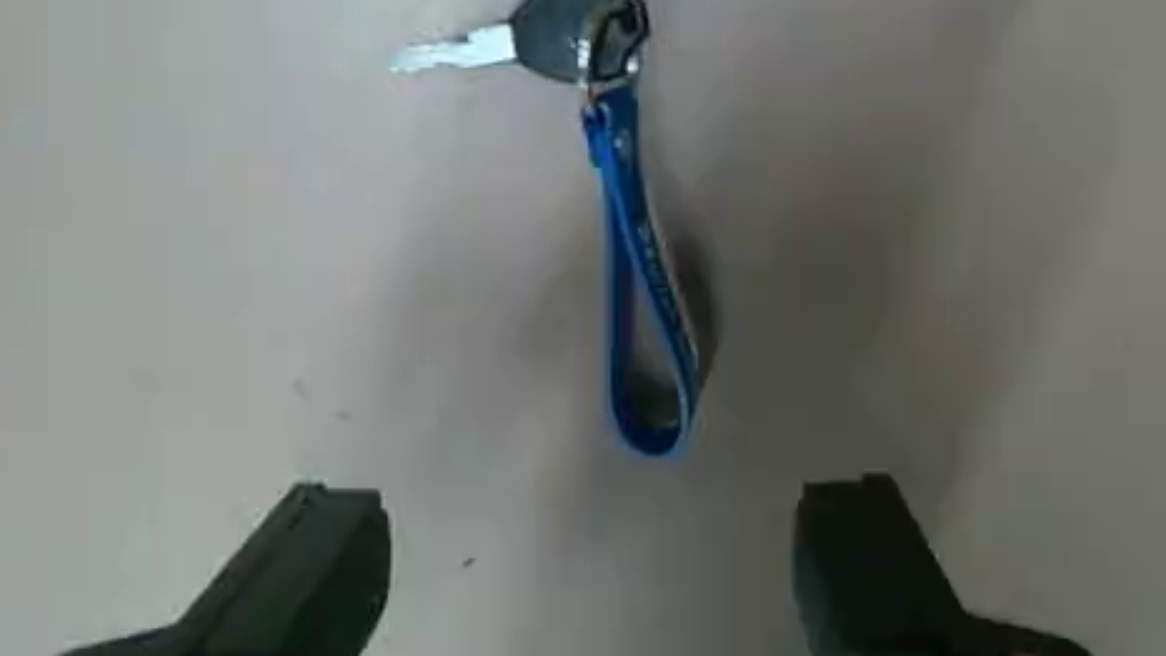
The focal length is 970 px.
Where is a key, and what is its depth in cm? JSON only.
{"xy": [544, 36], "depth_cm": 24.2}
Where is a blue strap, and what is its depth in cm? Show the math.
Position in the image: (651, 411)
Edge pixels: (623, 81), (661, 455)
Span in the image = √((661 - 623)² + (455 - 81)²) = 376 px
True span ≈ 10.2 cm
Distance from the camera = focal length × true span / span in the image = 970 × 10.2 / 376 = 26.3 cm
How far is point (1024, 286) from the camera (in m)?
0.27
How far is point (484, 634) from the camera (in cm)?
27.9
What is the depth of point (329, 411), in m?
0.26
